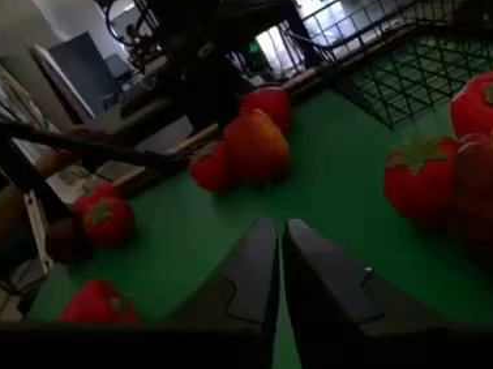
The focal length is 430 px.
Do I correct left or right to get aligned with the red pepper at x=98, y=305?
left

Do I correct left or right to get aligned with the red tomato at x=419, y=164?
right

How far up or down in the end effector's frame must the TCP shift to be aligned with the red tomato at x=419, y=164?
5.0 centimeters down

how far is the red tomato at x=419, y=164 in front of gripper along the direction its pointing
18.2 centimeters

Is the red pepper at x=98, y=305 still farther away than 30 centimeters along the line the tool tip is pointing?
no

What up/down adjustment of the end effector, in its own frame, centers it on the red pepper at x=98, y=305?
20.1 centimeters down

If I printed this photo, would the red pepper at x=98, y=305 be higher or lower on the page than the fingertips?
lower

